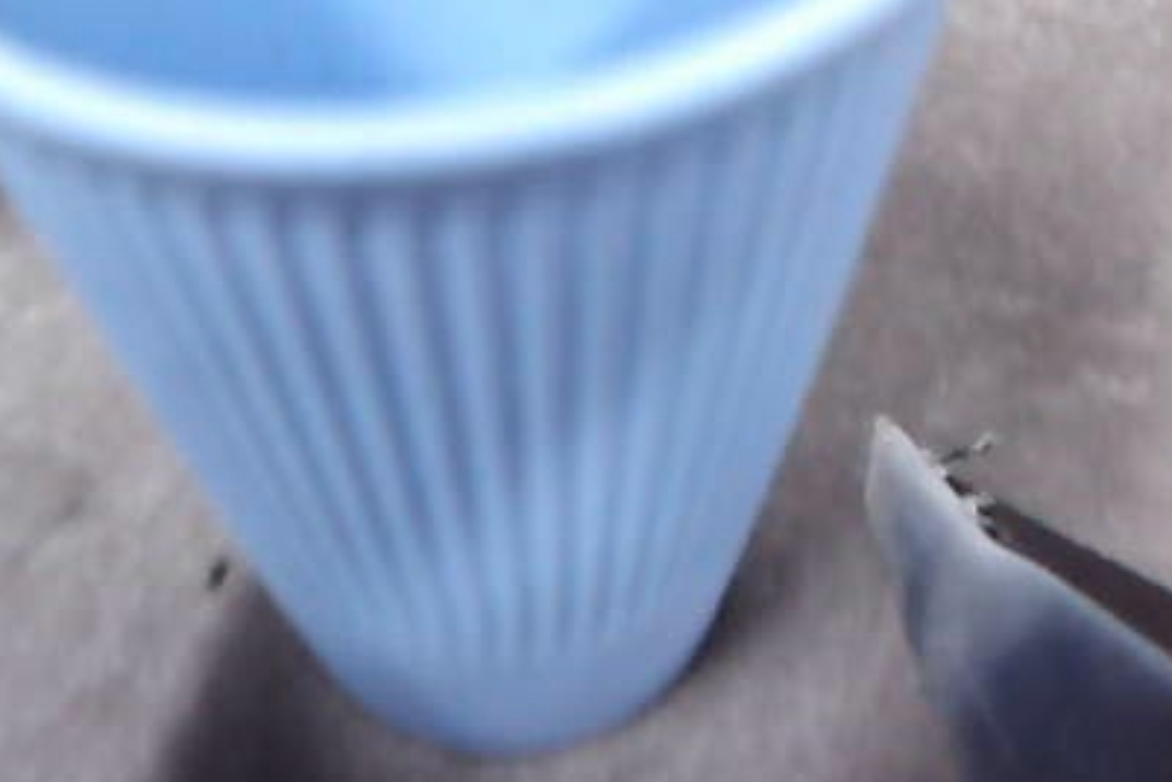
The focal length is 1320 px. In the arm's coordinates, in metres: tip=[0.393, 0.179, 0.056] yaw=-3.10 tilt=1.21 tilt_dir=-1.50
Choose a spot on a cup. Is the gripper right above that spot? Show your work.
Cup: pixel (484, 191)
Spot straight below the gripper: (449, 675)
Offset right in the picture ~ 0.006 m
Offset up in the picture ~ -0.026 m, ignoring height (the point only appears above the landing spot because of the viewpoint)
Picture right, in the arm's axes = (cos(yaw), sin(yaw)) = (cos(-3.10), sin(-3.10)) = (-0.999, -0.042)
Picture up, in the arm's axes = (-sin(yaw), cos(yaw)) = (0.042, -0.999)
Move = offset right * picture right + offset up * picture up = 0.006 * (-0.999, -0.042) + (-0.026) * (0.042, -0.999) = (-0.007, 0.026) m
Goal = tip + move = (0.393, 0.179) + (-0.007, 0.026) = (0.386, 0.205) m
Length of the move = sqrt((-0.007)**2 + 0.026**2) = 0.027 m
Lined up (within 0.02 m)? 0.027 >= 0.02, so no
